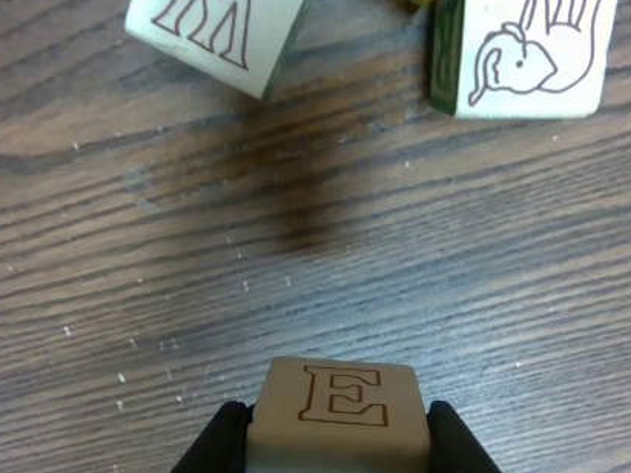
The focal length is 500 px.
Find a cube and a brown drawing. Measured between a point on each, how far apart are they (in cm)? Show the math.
Cube: at (522, 33), depth ≈ 9.9 cm
Brown drawing: at (218, 11), depth ≈ 9.7 cm
Gap in the image plane ≈ 6.0 cm
Depth gap = 9.9 − 9.7 = 0.2 cm
Distance = √(gap in the image plane² + depth gap²) = √(6.0² + 0.2²) = 6.0 cm
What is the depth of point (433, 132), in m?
0.135
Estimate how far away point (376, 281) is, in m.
0.151
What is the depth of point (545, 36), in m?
0.099
